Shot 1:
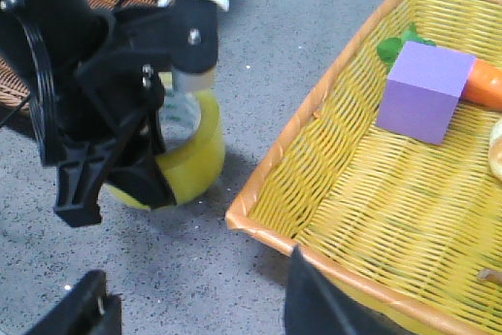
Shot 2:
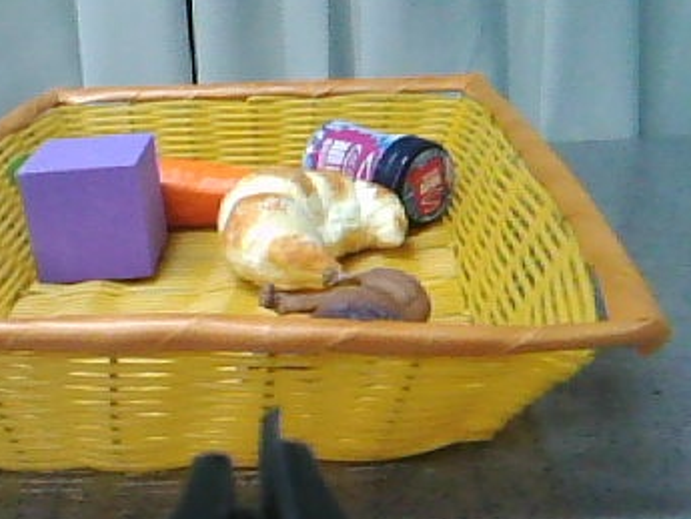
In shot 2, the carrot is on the left.
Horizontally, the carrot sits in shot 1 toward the right.
